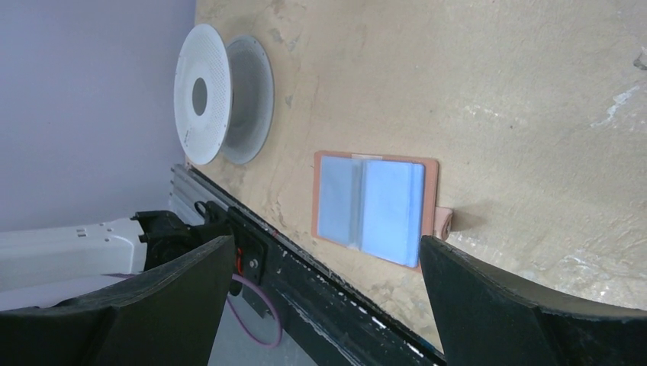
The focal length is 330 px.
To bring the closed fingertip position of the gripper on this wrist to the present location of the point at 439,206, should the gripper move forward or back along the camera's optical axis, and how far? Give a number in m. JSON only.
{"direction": "forward", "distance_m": 0.143}

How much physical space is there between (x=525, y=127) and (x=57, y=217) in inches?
30.35

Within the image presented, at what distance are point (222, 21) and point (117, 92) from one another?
255 millimetres

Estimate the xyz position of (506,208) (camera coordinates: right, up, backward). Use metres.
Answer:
(0.135, -0.016, -0.250)

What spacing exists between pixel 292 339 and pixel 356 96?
0.333 meters

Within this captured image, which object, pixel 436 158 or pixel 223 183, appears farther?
pixel 223 183

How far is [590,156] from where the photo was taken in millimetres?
211

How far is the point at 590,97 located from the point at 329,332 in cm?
34.6

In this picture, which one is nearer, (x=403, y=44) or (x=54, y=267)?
(x=403, y=44)

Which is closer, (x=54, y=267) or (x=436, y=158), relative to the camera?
(x=436, y=158)

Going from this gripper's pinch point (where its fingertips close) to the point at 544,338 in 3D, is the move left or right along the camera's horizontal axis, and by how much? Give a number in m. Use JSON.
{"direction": "right", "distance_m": 0.043}

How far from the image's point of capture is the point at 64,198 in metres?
0.621

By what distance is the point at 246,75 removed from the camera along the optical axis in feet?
1.632

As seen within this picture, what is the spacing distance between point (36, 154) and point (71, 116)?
0.087 m

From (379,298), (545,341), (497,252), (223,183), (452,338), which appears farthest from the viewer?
(223,183)

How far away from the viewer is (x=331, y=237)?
38.2 centimetres

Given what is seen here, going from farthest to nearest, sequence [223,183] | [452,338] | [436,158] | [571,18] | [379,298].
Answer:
[223,183], [379,298], [436,158], [571,18], [452,338]

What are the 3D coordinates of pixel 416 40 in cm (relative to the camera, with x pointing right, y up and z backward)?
(7.8, 13.2, -29.5)

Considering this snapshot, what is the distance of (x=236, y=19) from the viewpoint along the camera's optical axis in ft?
1.704

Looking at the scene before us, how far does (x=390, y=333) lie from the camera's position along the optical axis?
33.5 cm

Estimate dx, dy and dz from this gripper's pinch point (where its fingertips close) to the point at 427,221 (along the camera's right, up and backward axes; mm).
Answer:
(89, -4, -146)

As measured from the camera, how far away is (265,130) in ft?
1.549

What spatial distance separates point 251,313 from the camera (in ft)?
1.746

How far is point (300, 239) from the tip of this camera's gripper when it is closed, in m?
0.295

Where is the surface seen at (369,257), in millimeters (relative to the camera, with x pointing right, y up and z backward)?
(42, -74, -353)

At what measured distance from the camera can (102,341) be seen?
0.204 feet

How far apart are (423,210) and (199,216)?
485 millimetres
